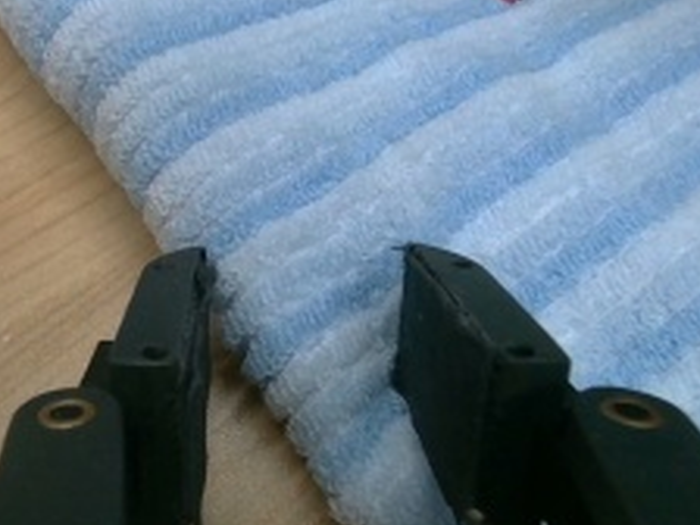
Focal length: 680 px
camera depth of the spot at pixel (410, 464)	0.09 m
the spot at pixel (276, 76) z distance from camera	0.11 m
the spot at pixel (345, 317) depth estimate	0.10 m
estimated depth of the spot at pixel (576, 32)	0.15 m
Euclidean distance the spot at pixel (685, 229) to the spot at pixel (410, 464)	0.06 m
Euclidean the spot at pixel (564, 282)–the spot at pixel (576, 32)	0.07 m
the spot at pixel (692, 301) distance to camera	0.11 m
